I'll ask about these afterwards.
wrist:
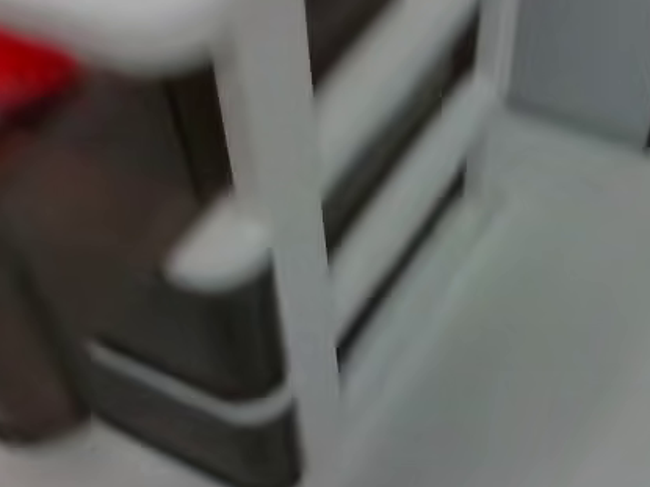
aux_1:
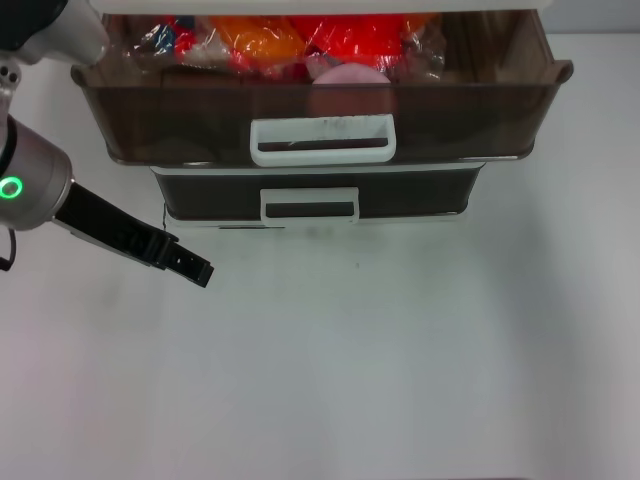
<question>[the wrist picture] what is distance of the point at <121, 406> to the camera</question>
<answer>386 mm</answer>
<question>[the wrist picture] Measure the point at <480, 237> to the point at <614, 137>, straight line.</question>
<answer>109 mm</answer>
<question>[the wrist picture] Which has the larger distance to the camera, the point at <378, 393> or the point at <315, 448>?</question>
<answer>the point at <378, 393></answer>
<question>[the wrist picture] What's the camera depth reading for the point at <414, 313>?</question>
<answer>493 mm</answer>
